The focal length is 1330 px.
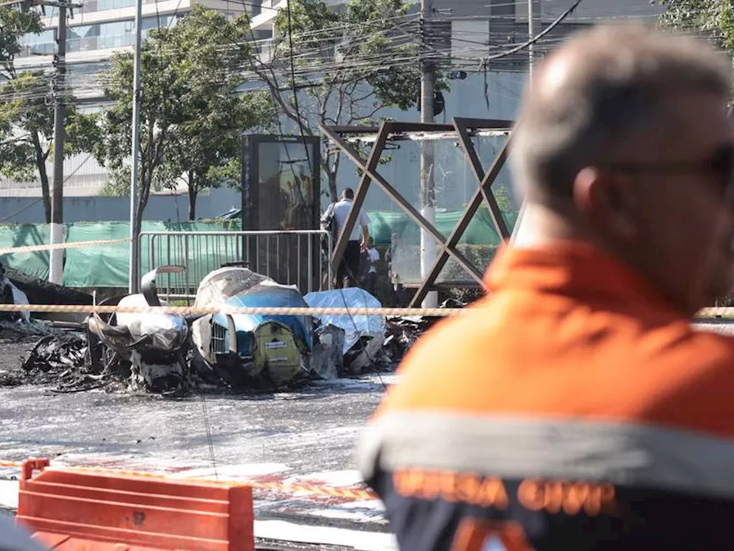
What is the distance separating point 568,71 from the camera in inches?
58.8

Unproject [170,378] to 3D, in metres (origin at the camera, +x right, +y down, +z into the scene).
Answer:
(-1.67, 0.88, 11.25)

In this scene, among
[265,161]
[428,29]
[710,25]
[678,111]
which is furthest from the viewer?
[428,29]

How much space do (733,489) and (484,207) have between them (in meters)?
18.4

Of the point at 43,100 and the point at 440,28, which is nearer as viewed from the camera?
the point at 440,28

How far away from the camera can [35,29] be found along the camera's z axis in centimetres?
5365

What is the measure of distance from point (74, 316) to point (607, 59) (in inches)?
758

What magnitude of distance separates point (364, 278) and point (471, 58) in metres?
11.7

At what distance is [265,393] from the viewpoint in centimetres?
1130

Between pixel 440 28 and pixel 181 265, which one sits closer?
pixel 181 265

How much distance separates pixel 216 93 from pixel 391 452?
35.5 m

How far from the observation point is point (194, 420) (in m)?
9.84

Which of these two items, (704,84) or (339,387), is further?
(339,387)

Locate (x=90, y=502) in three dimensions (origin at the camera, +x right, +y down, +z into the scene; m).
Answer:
(-0.97, 0.80, 4.64)

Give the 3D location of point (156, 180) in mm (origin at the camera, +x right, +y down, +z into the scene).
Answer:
(-6644, -2993, 41742)

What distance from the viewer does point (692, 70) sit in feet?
4.88

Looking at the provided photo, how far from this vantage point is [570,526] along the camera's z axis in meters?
1.44

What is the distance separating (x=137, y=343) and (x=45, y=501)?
6353 millimetres

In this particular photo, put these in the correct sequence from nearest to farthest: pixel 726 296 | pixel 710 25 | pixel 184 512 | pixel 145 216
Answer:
pixel 726 296
pixel 184 512
pixel 710 25
pixel 145 216

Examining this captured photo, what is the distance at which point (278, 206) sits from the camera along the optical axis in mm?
16317

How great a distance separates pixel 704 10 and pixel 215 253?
1059 cm

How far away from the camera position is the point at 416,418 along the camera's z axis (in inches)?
61.7

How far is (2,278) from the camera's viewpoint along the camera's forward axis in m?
16.9
